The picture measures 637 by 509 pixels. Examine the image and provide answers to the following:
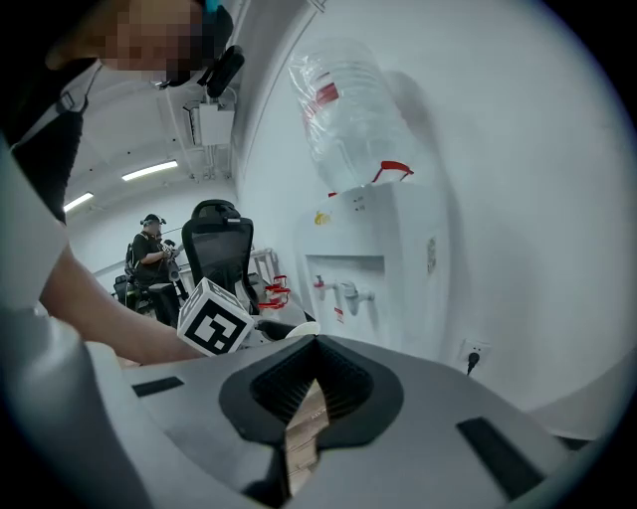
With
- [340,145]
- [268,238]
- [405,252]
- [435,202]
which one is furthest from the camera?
[268,238]

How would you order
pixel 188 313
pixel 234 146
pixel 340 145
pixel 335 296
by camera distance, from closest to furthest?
1. pixel 188 313
2. pixel 340 145
3. pixel 335 296
4. pixel 234 146

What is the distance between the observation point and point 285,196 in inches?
41.54

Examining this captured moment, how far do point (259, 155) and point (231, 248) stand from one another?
1203 mm

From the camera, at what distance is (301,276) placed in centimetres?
116.0

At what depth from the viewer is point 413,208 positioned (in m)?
0.180

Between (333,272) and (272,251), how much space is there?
55.34 inches

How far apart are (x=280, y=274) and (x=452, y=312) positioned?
1.575m

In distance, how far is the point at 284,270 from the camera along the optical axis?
1518 mm

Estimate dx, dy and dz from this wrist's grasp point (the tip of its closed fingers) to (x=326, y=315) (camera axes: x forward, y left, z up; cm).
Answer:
(30.4, -3.0, -11.6)

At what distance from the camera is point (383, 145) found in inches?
9.24

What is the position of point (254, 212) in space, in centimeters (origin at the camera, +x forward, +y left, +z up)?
(204.8, 94.0, 64.6)

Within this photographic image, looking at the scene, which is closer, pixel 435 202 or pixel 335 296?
pixel 435 202

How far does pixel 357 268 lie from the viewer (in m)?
0.259

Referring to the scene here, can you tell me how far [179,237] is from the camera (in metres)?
2.612

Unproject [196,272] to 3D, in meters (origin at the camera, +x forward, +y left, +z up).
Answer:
(0.571, 0.555, -0.075)

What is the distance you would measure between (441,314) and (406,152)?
385 millimetres

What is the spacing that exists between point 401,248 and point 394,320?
10.8cm

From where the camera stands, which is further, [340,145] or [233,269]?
[233,269]

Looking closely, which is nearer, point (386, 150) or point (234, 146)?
point (386, 150)

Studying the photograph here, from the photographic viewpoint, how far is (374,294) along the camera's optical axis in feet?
0.810

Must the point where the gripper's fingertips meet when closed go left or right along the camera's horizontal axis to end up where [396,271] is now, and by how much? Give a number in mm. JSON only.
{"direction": "right", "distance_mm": 105}

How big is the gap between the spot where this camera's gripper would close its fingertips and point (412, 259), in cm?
16.2

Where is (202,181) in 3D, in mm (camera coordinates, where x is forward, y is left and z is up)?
(2951, 2879, 1865)

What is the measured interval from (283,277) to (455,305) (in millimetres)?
957

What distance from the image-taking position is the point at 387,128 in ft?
0.720

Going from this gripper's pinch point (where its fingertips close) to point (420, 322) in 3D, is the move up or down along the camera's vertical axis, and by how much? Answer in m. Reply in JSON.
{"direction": "down", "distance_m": 0.065}
